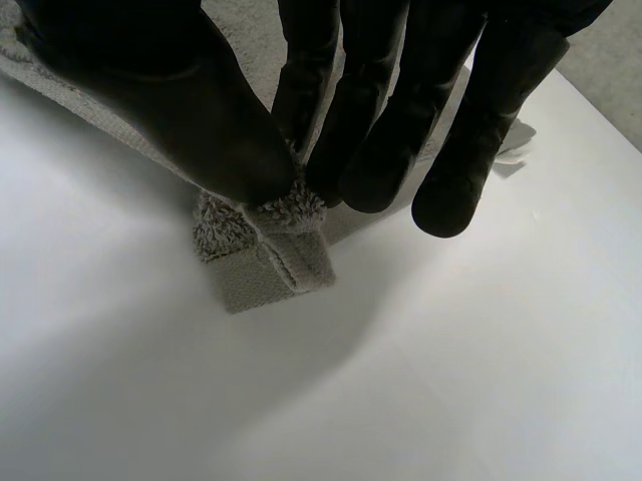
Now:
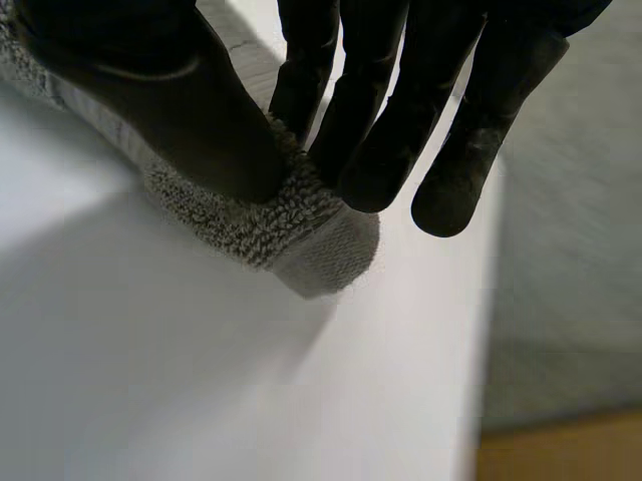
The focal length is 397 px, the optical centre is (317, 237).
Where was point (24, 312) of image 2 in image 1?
out of view
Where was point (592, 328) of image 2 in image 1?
out of view
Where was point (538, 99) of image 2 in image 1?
out of view
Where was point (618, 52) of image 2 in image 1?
out of view
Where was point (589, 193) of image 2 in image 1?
out of view
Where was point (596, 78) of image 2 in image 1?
out of view
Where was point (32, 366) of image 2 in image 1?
out of view
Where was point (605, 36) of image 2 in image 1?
out of view
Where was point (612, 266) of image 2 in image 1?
out of view
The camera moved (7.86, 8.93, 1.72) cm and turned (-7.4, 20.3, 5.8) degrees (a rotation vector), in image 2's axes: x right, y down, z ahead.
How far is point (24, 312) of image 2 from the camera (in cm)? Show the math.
Same point in image 1: out of view, so can't triangulate
Depth by eye ≈ 12.1 cm
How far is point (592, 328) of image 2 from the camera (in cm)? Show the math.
Same point in image 1: out of view, so can't triangulate
Depth by eye ≈ 69.6 cm
